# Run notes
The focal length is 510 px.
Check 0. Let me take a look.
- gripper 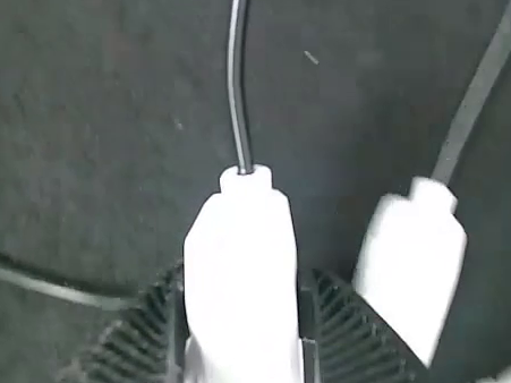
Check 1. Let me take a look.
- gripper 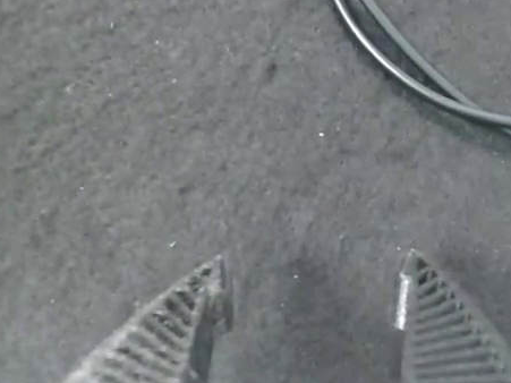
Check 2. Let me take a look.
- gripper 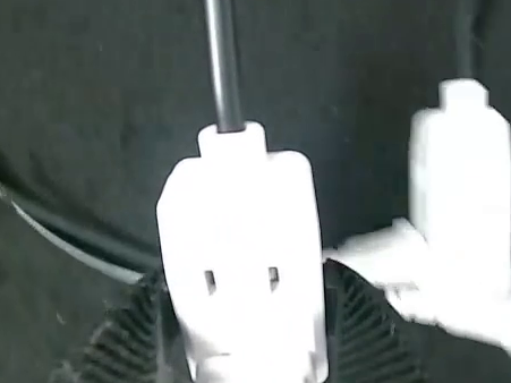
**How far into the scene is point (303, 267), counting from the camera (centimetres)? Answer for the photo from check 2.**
10.6 centimeters

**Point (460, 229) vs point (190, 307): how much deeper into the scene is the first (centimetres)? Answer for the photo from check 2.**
3.2 centimeters

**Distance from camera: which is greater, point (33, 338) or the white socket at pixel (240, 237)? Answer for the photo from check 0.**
Point (33, 338)

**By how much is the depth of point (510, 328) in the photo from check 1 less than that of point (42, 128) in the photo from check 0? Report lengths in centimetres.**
2.8 centimeters

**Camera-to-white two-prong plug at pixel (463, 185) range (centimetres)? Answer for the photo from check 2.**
13.7 centimeters

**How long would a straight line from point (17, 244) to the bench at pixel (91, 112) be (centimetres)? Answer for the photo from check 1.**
4.3 centimeters

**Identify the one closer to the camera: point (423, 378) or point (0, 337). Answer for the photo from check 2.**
Point (423, 378)

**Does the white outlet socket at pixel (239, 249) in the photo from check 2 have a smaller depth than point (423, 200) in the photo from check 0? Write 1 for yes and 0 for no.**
1

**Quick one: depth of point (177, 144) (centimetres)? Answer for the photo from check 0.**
16.6 centimeters

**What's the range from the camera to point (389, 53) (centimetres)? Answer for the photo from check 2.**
15.5 centimeters

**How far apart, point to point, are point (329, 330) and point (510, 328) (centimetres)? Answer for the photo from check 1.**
5.0 centimeters

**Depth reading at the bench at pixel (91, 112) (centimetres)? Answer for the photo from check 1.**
15.5 centimeters

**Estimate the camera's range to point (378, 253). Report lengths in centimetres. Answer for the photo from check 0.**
14.8 centimeters

